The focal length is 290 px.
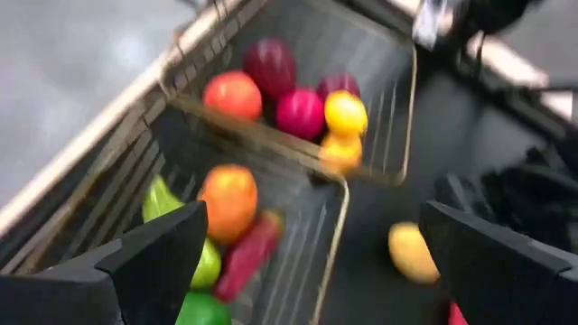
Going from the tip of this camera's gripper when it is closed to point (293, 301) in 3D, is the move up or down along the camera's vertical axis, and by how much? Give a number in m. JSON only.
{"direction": "down", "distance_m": 0.149}

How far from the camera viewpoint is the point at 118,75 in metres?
1.328

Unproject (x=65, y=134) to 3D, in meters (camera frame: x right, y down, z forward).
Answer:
(-0.914, -0.126, 1.174)

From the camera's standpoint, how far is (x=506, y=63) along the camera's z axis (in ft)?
2.114

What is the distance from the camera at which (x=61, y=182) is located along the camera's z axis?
1.060 feet

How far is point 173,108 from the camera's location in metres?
0.405

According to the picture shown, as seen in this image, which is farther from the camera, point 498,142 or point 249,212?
point 498,142

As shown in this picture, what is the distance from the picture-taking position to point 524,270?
0.065m

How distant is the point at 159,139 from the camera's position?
384mm

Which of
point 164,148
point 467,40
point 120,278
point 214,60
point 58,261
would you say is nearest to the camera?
point 120,278

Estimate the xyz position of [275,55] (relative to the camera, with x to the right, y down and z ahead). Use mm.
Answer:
(-22, -150, 400)

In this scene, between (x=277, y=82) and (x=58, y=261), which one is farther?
(x=277, y=82)

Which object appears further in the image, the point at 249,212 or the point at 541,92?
the point at 541,92

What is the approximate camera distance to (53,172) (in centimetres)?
32.4

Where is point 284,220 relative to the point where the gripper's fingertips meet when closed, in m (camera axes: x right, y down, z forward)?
(-0.019, 0.056, 0.284)

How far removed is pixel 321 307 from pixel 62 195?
1.084ft

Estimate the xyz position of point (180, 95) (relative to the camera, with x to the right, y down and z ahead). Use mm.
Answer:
(-157, -99, 413)

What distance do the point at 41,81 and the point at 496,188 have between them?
1.607 m

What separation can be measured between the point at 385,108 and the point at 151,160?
0.386 meters

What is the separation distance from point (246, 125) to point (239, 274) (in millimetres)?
183

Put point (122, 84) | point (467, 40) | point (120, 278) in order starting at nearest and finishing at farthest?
point (120, 278) < point (467, 40) < point (122, 84)

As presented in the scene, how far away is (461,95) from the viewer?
1.935 ft

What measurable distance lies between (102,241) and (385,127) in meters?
0.439

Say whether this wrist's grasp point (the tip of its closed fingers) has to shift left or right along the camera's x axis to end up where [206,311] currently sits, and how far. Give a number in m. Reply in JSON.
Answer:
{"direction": "left", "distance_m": 0.091}

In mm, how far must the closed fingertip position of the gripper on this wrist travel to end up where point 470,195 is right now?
215

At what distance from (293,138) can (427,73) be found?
0.350 meters

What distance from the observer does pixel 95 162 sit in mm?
343
